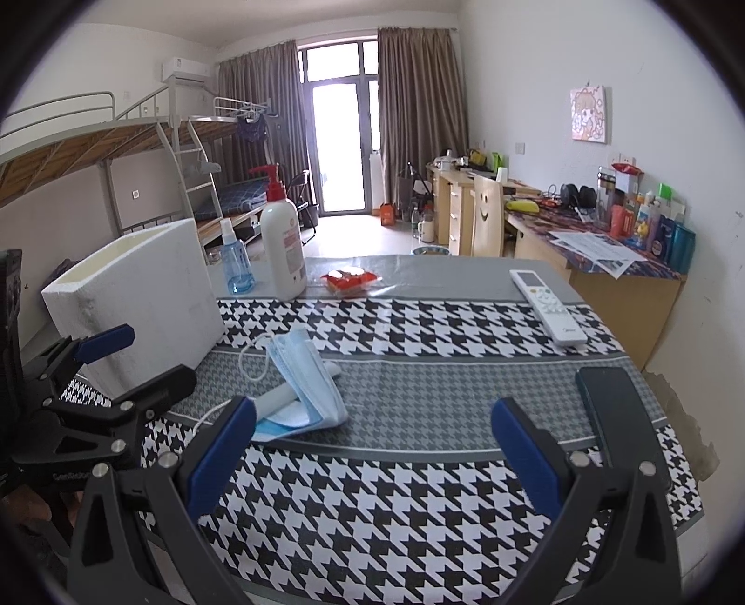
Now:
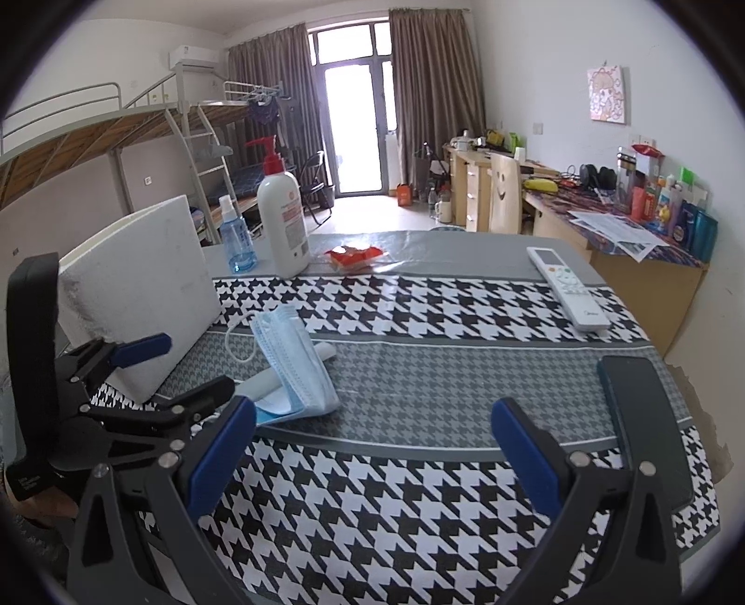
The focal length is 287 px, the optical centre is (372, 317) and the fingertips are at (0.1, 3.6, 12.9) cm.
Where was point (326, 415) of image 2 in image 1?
[336, 426]
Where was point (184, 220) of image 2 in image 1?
[192, 243]
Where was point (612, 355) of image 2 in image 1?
[589, 367]
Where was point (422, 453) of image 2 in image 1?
[424, 456]
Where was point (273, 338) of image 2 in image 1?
[289, 359]
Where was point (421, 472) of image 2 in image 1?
[425, 472]
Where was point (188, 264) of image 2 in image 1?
[195, 286]
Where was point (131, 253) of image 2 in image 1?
[144, 274]
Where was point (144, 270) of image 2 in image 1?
[155, 291]
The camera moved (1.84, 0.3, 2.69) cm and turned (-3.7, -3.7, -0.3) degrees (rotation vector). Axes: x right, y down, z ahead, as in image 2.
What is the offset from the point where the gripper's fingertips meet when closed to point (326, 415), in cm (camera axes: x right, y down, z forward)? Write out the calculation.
Same point in image 1: (336, 426)
Lens distortion: small
Without the rotation = (336, 426) rotated by (3.7, 3.7, 0.3) degrees = (355, 405)
Parallax in x = 355 − 326 = 29 px
Pixels from centre = 355 − 372 = -17 px
Depth = (focal length × move right − pixels from centre × move ahead) ÷ parallax = (287 × 1.84 − (-17) × 2.69) ÷ 29 = (528.08 − (-45.73)) ÷ 29 = 573.81 ÷ 29 = 19.8 cm
Right of the camera ≈ -3.4 cm
Down from the camera ≈ 7.1 cm
From the fingertips = (right, down, depth) − fingertips = (-3.4, 7.1, 19.8) − (0.1, 3.6, 12.9) = (-3.5, 3.5, 6.9) cm
If I closed now, would that point be between the fingertips? no
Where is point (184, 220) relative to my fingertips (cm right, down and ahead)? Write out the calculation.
Same point in image 1: (192, 243)
Lens distortion: too large to triangulate
Depth by eye ≈ 24.1 cm
Right of the camera ≈ -19.9 cm
Down from the camera ≈ -10.3 cm
From the fingertips = (right, down, depth) − fingertips = (-19.9, -10.3, 24.1) − (0.1, 3.6, 12.9) = (-20.0, -13.9, 11.2) cm
If I closed now, would that point be between the fingertips? no
